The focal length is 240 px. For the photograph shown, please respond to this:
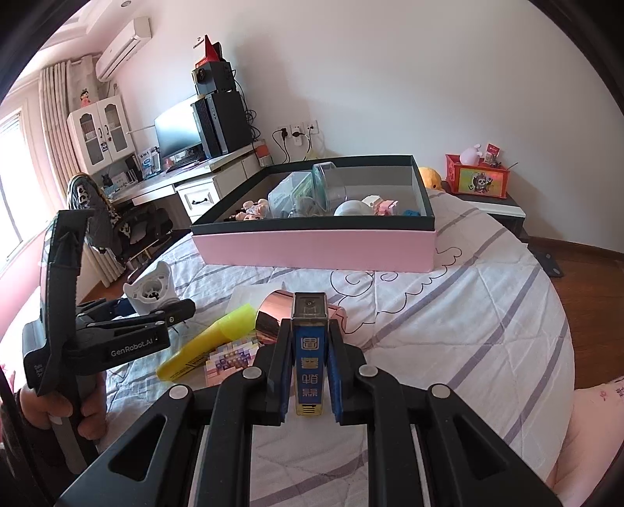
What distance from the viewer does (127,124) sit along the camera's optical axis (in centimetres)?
154.8

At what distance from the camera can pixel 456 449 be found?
39 mm

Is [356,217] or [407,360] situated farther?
[356,217]

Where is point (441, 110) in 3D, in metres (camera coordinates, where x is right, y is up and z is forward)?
(0.711, 0.832, 0.923)

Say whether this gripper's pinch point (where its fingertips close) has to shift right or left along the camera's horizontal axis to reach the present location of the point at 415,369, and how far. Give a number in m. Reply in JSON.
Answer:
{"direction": "right", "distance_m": 0.071}

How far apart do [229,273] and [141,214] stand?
1.587 m

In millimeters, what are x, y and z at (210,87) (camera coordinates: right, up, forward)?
(-527, 980, 956)

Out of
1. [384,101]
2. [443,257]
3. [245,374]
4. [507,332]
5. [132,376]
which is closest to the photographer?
[245,374]

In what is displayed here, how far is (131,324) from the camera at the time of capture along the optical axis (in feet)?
0.452

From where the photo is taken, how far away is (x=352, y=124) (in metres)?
1.152

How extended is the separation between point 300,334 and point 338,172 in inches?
14.48

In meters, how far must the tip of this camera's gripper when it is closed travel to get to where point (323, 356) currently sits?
0.029

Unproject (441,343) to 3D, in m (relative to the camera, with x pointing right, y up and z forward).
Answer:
(0.097, -0.055, 0.149)

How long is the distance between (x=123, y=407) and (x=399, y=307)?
0.859 ft

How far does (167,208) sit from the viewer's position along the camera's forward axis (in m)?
2.086

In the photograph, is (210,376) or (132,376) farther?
(132,376)

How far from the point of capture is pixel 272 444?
117 mm

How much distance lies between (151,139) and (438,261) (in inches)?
93.29

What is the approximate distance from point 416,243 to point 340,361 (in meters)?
0.156

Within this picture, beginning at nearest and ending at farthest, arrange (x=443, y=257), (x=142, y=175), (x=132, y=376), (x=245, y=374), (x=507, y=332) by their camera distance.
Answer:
(x=245, y=374) → (x=507, y=332) → (x=132, y=376) → (x=443, y=257) → (x=142, y=175)

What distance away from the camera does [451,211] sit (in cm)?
28.5

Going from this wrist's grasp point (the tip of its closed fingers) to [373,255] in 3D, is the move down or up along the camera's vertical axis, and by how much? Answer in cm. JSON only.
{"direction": "up", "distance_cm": 4.8}

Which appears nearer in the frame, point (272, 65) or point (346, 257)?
point (346, 257)

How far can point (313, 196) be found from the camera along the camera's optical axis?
315mm

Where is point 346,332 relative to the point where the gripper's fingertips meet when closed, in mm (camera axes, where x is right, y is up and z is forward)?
(29, -14, 50)

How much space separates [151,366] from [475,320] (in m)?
0.285

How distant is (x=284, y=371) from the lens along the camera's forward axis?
0.255 feet
